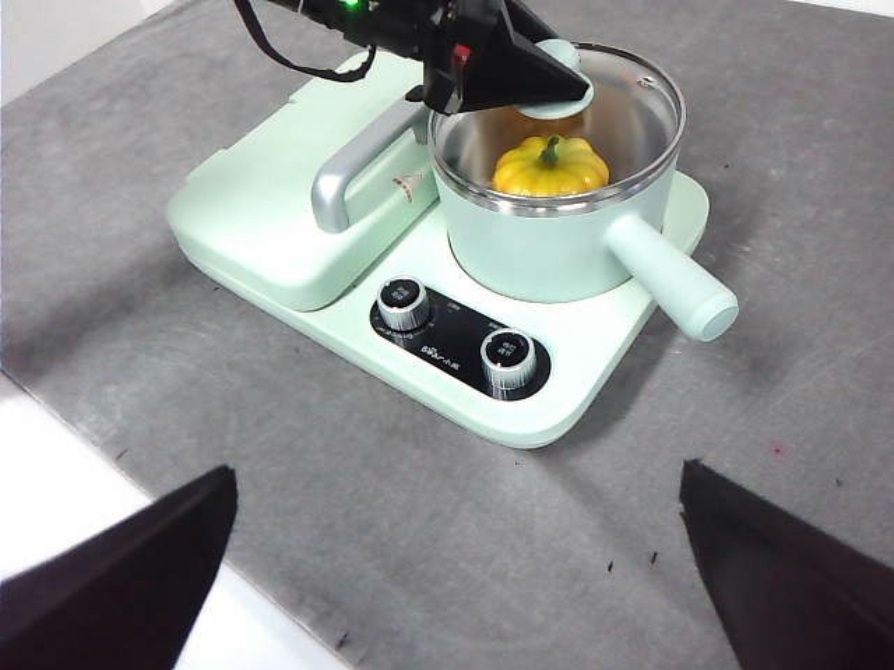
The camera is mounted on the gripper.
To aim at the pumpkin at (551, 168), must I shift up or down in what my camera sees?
Up.
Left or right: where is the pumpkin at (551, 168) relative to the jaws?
Right.
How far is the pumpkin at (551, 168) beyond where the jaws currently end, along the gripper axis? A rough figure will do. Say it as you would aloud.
Thirty-three centimetres.
